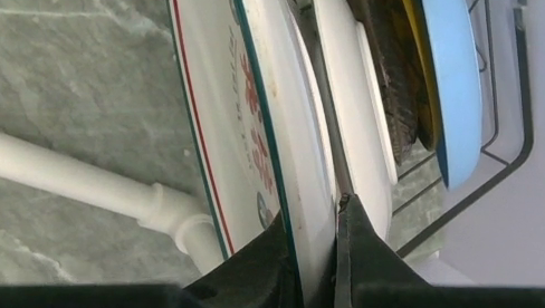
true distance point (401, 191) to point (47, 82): 35.5 centimeters
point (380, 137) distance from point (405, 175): 25.3 centimeters
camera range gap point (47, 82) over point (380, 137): 6.1 centimeters
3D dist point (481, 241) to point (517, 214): 7.4 centimeters
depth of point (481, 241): 54.0 centimeters
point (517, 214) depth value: 47.8 centimeters
